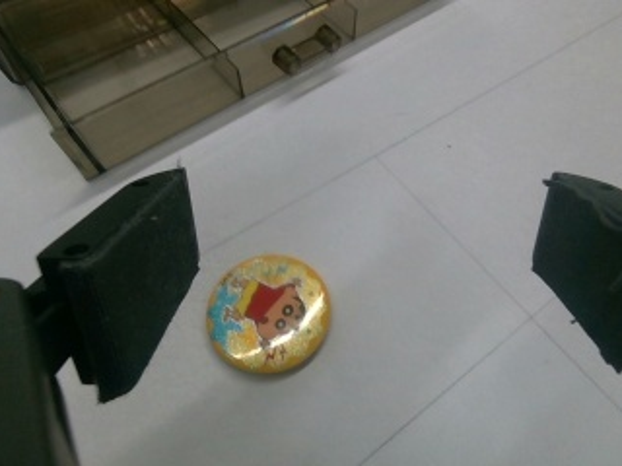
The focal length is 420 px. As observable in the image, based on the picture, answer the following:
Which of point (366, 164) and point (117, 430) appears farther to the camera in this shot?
point (366, 164)

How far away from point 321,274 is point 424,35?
0.156 meters

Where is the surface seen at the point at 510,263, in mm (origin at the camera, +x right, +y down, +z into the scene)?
(79, 12, 162)

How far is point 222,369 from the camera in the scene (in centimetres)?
14.4

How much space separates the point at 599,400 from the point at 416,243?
0.082m

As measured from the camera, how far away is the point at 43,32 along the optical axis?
22.3cm

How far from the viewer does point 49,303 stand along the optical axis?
69 mm

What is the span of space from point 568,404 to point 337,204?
11.1cm

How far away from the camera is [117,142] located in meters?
0.179

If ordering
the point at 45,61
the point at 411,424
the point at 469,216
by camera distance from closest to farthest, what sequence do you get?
1. the point at 411,424
2. the point at 469,216
3. the point at 45,61

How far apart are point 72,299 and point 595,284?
0.089 meters

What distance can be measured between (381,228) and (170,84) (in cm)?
10.4

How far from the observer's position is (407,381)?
141mm

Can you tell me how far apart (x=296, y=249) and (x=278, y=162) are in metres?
0.045

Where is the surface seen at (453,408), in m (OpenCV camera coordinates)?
(0.047, 0.058, 0.136)

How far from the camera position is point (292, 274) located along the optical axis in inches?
6.15

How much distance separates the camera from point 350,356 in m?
0.145

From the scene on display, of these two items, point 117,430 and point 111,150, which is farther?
point 111,150

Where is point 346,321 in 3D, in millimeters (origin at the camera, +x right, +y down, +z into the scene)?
(13, 32, 152)

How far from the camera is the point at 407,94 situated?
0.210m

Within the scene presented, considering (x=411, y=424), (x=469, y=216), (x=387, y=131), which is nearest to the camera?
(x=411, y=424)

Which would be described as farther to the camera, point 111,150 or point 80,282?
point 111,150

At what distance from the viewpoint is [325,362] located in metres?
0.145
